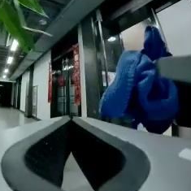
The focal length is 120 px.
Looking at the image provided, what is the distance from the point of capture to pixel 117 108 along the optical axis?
11.0 cm

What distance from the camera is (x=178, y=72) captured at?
11.8 centimetres

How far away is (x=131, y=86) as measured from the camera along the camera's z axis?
113 millimetres

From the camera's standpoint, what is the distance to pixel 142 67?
0.120 meters
